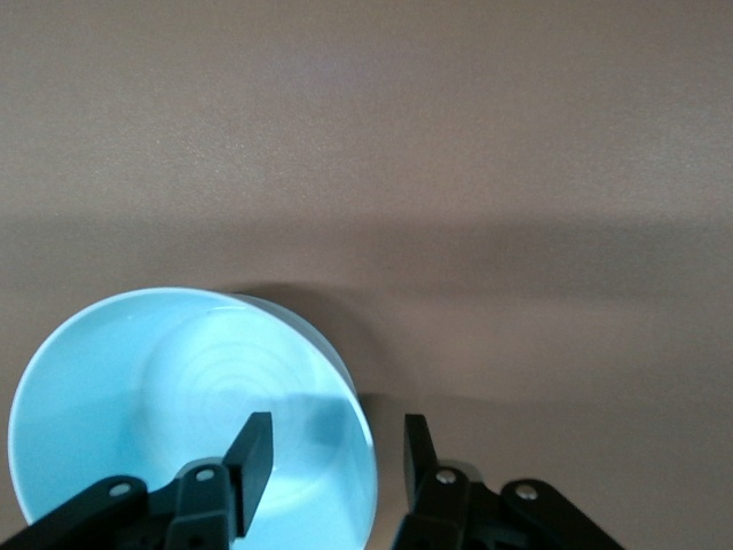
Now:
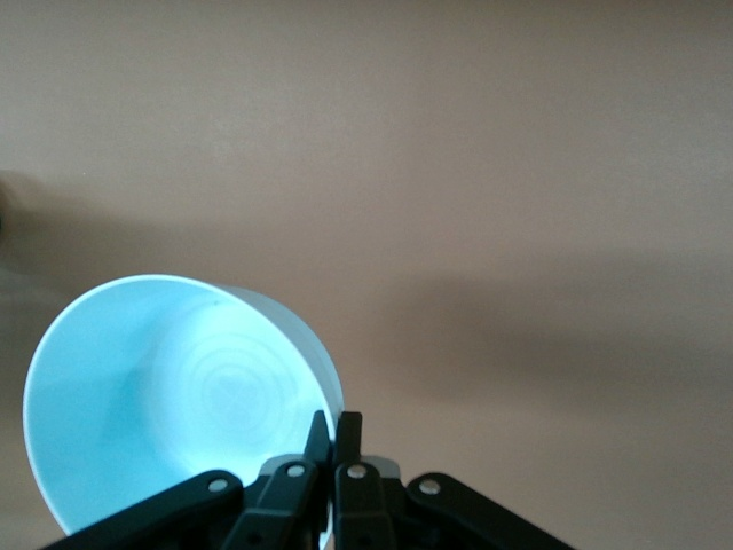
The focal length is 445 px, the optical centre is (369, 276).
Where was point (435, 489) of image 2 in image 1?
on the gripper
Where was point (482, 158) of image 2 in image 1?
[616, 272]
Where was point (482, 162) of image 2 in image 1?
[616, 280]
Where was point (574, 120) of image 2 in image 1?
out of view
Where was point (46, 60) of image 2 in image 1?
out of view
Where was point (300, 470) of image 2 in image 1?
on the gripper
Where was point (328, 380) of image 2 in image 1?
moved
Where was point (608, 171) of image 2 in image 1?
out of view
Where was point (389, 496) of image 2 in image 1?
on the gripper
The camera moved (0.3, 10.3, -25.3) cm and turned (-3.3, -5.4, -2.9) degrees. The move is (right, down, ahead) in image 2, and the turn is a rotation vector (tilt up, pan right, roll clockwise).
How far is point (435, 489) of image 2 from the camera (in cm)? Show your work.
In image 1: it moves with the camera, so can't triangulate
Estimated depth: about 10.7 cm
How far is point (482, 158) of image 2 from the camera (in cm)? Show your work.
In image 1: (616, 272)
Lens distortion: small
Without the rotation = (616, 272) rotated by (3.3, 5.4, 2.9) degrees = (675, 260)
Parallax in x = 675 - 482 = 193 px
Pixels from centre = 675 - 369 = 306 px
Depth = (focal length * move right - pixels from centre * move ahead) / parallax = (445 * 0.3 - 306 * (-25.3)) / 193 = (133.5 - (-7741.8)) / 193 = 7875.3 / 193 = 40.8 cm
